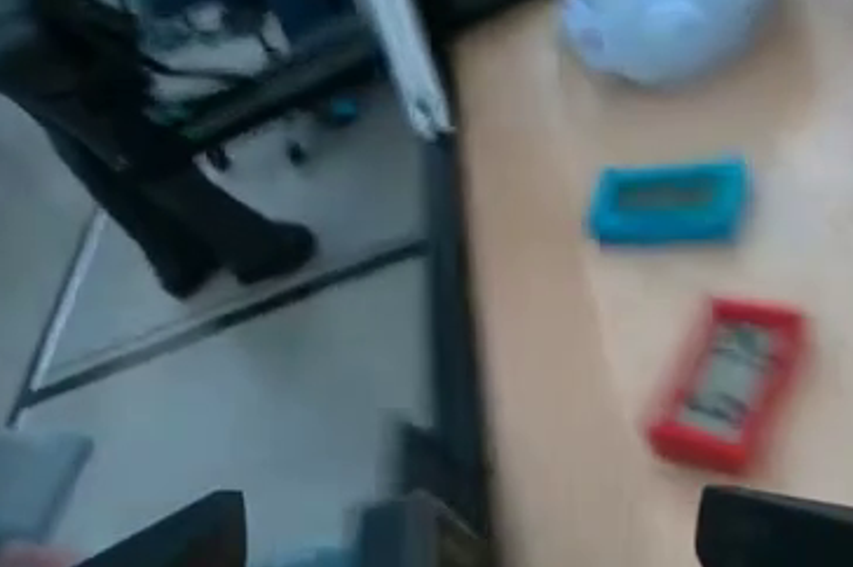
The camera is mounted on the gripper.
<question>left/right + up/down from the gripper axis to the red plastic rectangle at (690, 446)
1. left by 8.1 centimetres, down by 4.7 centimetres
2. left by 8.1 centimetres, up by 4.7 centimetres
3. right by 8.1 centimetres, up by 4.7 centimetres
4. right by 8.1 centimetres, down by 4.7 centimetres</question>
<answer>4.</answer>
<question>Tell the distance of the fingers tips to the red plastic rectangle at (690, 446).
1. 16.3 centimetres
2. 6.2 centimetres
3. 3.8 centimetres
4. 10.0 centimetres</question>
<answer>1.</answer>
